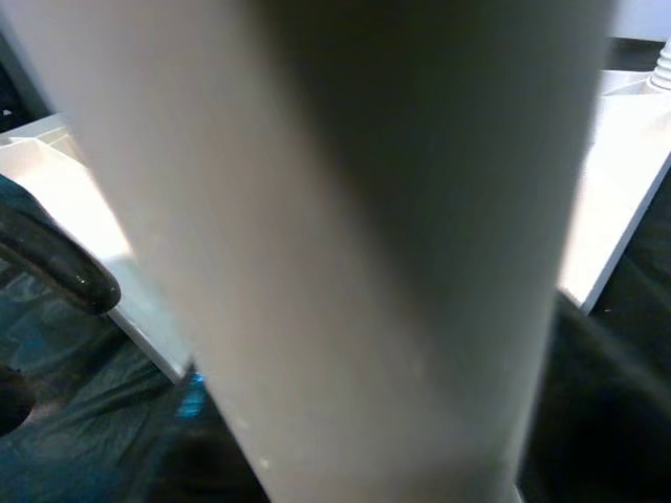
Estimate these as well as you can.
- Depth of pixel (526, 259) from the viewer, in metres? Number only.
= 0.058
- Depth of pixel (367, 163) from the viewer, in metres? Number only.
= 0.049
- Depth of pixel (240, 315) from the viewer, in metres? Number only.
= 0.063
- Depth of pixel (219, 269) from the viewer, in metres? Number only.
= 0.060
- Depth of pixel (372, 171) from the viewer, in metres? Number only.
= 0.049
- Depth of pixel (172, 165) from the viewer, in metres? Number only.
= 0.052
